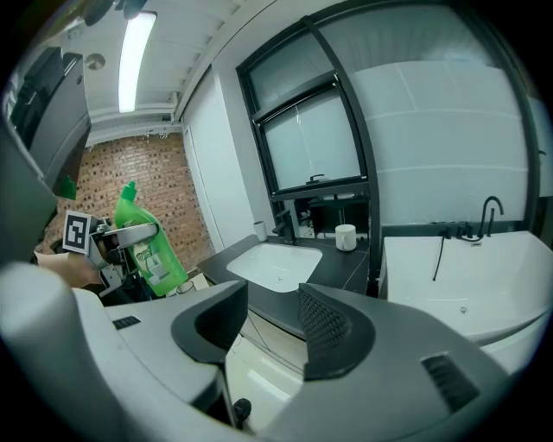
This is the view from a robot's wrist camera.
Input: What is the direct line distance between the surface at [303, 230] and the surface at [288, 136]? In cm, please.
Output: My estimate is 98.3 centimeters.
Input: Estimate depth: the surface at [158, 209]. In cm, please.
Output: 152.5 centimeters, roughly.
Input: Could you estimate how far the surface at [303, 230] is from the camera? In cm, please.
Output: Looks like 144.3 centimeters.
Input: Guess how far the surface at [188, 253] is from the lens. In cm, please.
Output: I'd estimate 186.0 centimeters.
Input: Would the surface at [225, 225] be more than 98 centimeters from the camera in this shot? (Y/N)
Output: Y
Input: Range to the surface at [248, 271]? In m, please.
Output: Depth: 0.541 meters.
